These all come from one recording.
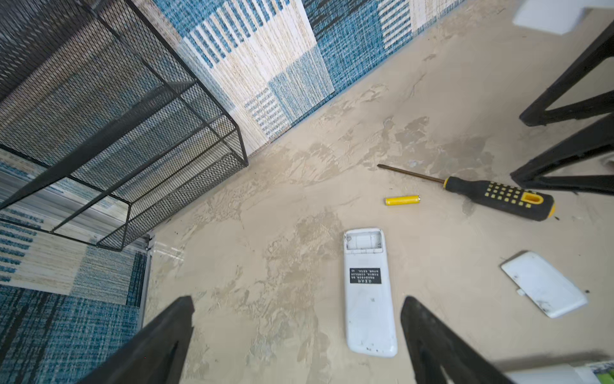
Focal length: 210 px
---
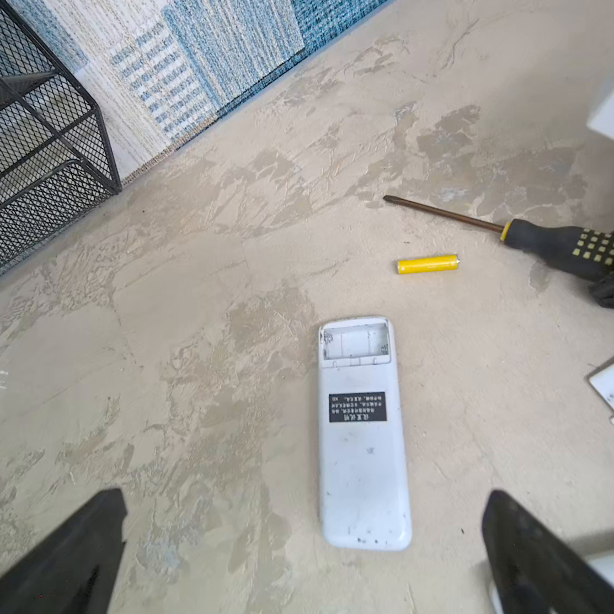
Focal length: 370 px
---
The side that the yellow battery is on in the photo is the right.
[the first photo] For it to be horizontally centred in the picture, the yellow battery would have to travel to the left.
